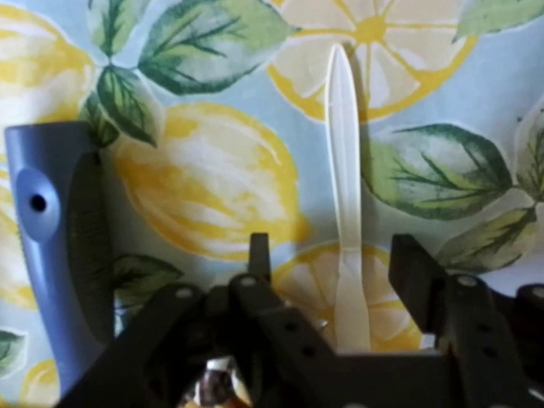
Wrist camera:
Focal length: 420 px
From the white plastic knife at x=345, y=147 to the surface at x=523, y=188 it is 6.7 centimetres.
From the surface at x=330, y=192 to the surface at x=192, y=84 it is 7.0 centimetres.
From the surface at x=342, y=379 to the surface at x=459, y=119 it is 11.3 centimetres.
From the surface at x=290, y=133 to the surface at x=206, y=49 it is 4.6 centimetres.
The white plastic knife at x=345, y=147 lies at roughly 16.1 centimetres from the camera.
